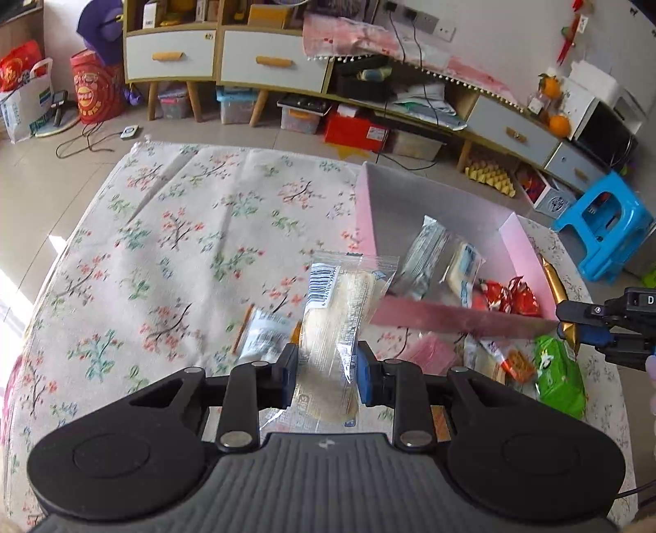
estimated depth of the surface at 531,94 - 90.7 centimetres
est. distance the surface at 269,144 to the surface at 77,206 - 68.2 centimetres
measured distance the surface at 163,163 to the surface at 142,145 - 7.2 centimetres
